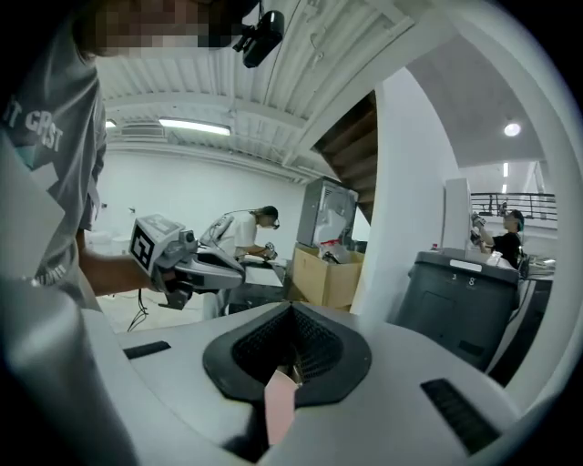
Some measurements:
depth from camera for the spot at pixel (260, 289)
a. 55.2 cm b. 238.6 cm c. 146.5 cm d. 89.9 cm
d.

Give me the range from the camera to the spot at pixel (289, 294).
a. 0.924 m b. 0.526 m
a.

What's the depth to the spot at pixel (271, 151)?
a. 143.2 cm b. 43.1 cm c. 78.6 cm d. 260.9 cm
d.

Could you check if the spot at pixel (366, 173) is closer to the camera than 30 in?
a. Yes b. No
b.

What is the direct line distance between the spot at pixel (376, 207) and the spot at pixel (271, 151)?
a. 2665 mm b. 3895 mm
a.

